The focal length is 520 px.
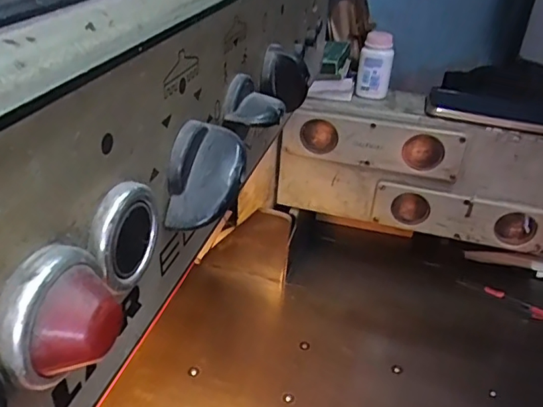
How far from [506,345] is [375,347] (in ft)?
0.593

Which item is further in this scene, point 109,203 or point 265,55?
point 265,55

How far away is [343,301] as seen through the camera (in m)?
0.795

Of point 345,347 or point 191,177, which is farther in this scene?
point 345,347

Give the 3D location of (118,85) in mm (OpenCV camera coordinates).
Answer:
(-44, -34, 150)

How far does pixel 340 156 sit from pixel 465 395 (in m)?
0.339

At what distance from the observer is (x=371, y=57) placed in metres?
0.678

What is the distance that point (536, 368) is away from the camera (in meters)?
0.690

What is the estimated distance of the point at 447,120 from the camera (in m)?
0.651

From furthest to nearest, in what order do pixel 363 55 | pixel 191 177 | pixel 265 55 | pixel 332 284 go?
pixel 332 284 > pixel 363 55 > pixel 265 55 > pixel 191 177

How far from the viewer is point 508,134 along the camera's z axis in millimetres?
639

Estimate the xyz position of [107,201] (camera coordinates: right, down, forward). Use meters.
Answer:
(-0.048, 0.000, 0.153)

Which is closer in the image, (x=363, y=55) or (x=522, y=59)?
(x=363, y=55)

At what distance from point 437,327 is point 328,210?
22.4 centimetres

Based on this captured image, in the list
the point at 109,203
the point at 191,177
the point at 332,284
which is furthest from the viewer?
the point at 332,284

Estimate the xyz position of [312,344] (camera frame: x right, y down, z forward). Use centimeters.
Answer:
(5.4, 18.7, 69.4)

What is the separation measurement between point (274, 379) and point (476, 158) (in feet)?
1.235

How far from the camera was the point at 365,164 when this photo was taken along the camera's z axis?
709mm

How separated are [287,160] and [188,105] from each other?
54.5 centimetres

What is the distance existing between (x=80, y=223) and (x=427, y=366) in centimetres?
61.8

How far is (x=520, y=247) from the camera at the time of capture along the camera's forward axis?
0.721 metres

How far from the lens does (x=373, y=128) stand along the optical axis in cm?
68.0

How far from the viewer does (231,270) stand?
31.40 inches
